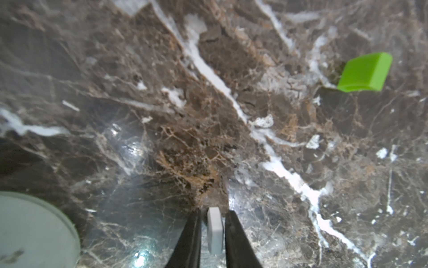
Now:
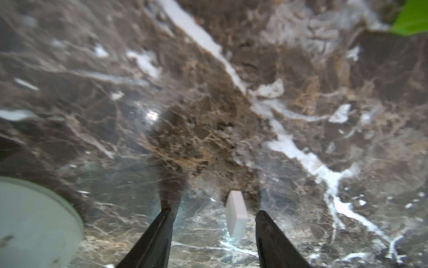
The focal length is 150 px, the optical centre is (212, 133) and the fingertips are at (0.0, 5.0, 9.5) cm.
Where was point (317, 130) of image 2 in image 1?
[298, 154]
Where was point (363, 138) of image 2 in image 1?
[331, 161]
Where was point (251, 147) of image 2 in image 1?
[250, 166]
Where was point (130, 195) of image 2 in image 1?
[138, 213]
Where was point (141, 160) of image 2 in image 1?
[155, 177]
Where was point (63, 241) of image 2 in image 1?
[63, 263]
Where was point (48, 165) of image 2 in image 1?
[63, 181]
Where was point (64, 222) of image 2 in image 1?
[65, 243]
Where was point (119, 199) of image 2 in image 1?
[125, 218]
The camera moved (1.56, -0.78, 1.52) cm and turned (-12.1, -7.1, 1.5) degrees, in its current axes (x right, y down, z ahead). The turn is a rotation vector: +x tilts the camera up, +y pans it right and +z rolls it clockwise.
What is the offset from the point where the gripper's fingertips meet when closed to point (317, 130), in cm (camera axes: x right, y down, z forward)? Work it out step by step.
In image 1: (298, 154)
Lens distortion: small, but non-square pixels can throw off triangulation
Estimated depth: about 7.7 cm
Right of the camera = (x - centre x) * depth / focal length = (317 - 212) * 7.7 / 150 = 5.4 cm
Down from the camera = (y - centre y) * depth / focal length = (130 - 133) * 7.7 / 150 = -0.2 cm
From the fingertips = (right, down, depth) - fingertips = (5.4, -0.2, 7.7) - (0.0, 5.0, 9.5) = (5.4, -5.2, -1.8) cm
Between the fingers? no
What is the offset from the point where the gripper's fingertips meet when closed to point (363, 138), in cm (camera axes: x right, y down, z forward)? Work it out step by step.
In image 1: (331, 161)
Lens distortion: small, but non-square pixels can throw off triangulation
Estimated depth: about 8.1 cm
Right of the camera = (x - centre x) * depth / focal length = (363 - 212) * 8.1 / 150 = 8.2 cm
Down from the camera = (y - centre y) * depth / focal length = (138 - 133) * 8.1 / 150 = 0.3 cm
From the fingertips = (right, down, depth) - fingertips = (8.2, 0.3, 8.1) - (0.0, 5.0, 9.5) = (8.2, -4.7, -1.4) cm
Between the fingers? no
